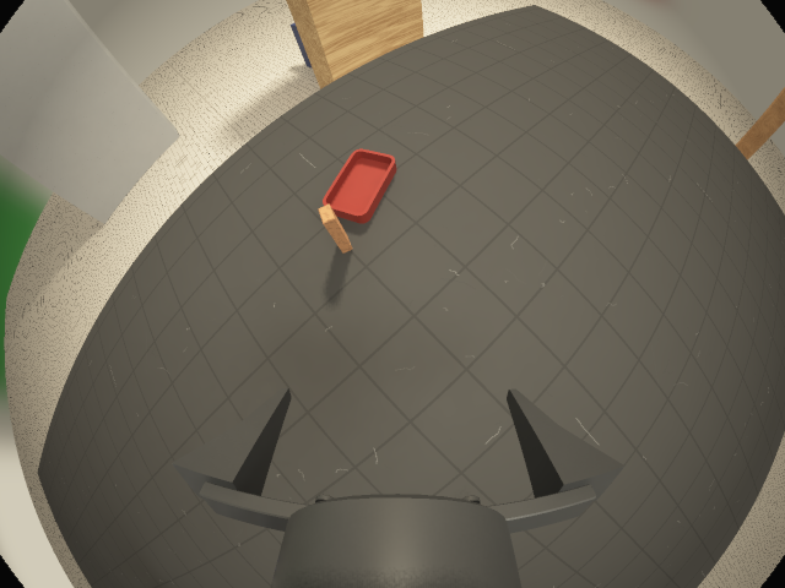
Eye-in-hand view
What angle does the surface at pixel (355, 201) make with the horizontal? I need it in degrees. 0°
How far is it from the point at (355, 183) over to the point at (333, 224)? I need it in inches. 3.3 inches
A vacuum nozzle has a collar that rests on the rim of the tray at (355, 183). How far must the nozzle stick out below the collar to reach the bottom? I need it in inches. 0.4 inches
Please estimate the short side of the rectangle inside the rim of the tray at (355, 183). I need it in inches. 1.6 inches
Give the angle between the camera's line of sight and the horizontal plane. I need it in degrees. 73°
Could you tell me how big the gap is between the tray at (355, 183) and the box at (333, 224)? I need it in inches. 0.6 inches
